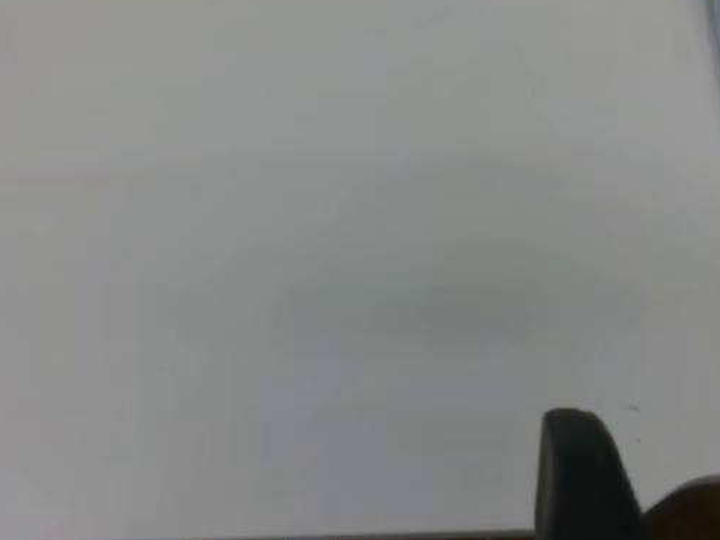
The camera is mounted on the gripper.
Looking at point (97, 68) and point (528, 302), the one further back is point (97, 68).
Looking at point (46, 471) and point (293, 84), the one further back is point (293, 84).
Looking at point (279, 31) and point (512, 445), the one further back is point (279, 31).
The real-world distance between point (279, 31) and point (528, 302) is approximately 10 inches.
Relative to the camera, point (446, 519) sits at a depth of 18 inches.
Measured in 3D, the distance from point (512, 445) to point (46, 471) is 10 inches.
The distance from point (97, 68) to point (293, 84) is 5 inches.
